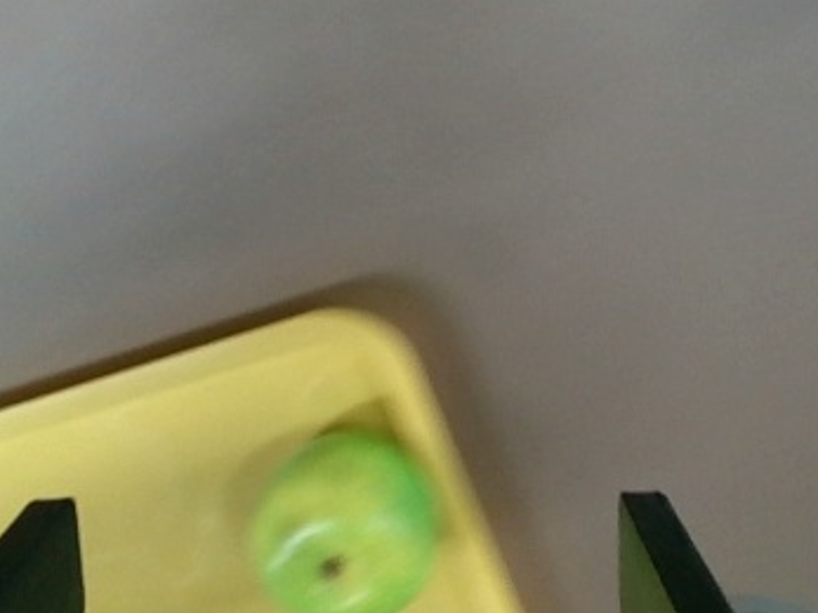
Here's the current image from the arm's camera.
Question: Measure the width of the apple at pixel (342, 531) from the image. In m, please. Return JSON.
Answer: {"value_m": 0.083}

Question: Camera-wise, the apple at pixel (342, 531) or the tray at pixel (102, 472), which is closer? Return JSON.
Answer: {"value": "apple"}

Question: dist the apple at pixel (342, 531) to the tray at pixel (102, 472), in m? Return JSON.
Answer: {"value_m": 0.143}

